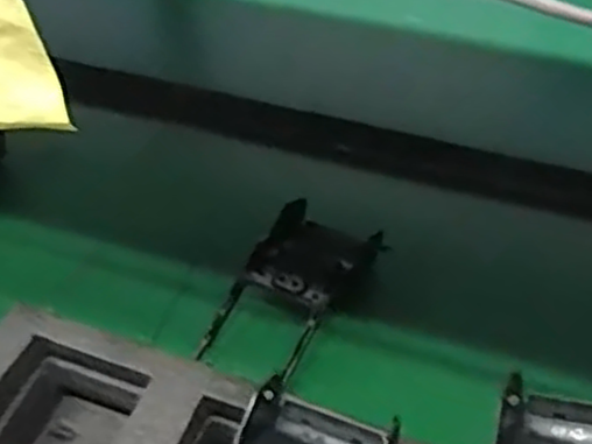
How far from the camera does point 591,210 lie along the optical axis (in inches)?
29.09

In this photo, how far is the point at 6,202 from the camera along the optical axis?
77.7 cm

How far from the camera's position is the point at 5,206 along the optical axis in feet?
2.547

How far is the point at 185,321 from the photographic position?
0.661 metres

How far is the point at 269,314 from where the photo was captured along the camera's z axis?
2.152 feet

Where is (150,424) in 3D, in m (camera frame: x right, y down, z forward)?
(-0.083, 0.116, 0.495)

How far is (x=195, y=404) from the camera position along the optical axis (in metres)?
0.505

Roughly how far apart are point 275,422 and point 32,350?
0.163 m

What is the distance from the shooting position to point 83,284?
0.695 meters

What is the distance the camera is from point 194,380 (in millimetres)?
514

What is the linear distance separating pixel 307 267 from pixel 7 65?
308mm

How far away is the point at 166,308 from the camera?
0.671m

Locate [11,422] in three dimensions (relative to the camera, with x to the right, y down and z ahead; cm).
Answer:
(-17.6, 12.4, 53.6)

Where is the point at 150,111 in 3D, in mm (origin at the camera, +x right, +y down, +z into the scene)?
(-129, -97, 793)
